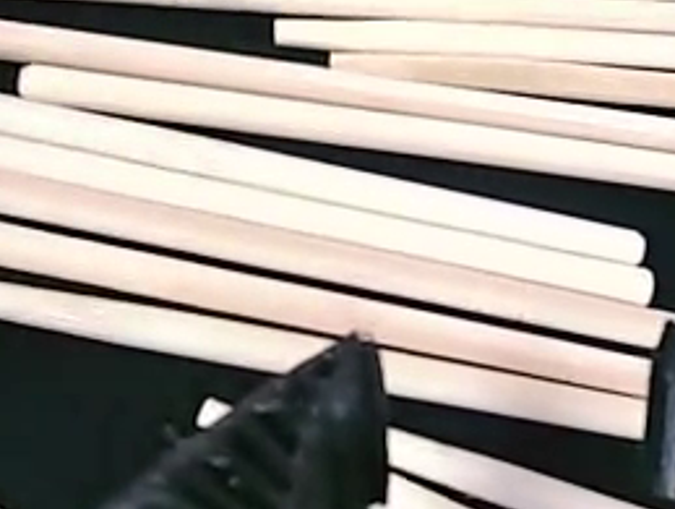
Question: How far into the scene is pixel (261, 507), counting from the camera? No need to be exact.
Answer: About 11 centimeters.

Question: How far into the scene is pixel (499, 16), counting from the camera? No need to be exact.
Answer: About 18 centimeters.

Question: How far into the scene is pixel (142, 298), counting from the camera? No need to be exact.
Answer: About 17 centimeters.

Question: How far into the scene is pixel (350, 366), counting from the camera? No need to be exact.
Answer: About 13 centimeters.

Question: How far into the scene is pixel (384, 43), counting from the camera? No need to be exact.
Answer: About 18 centimeters.

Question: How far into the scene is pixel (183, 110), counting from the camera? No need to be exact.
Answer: About 17 centimeters.

